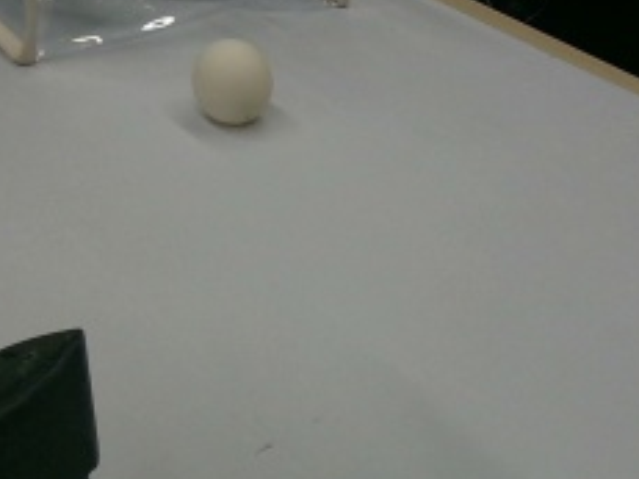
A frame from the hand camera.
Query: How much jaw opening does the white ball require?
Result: 3.7 cm
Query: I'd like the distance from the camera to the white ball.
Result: 28.4 cm
